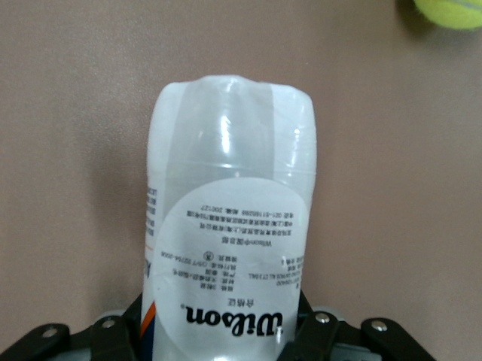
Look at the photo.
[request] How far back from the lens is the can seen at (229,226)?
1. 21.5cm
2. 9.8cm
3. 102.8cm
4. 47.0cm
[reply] 2
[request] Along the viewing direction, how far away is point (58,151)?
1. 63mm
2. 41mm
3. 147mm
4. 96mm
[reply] 3
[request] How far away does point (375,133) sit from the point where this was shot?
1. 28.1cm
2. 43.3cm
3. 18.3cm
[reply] 3
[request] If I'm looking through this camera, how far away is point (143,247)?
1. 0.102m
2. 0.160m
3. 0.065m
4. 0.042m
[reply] 2
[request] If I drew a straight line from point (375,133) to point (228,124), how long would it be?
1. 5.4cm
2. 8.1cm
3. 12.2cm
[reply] 3
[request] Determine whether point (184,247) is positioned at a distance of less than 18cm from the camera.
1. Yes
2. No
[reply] 1
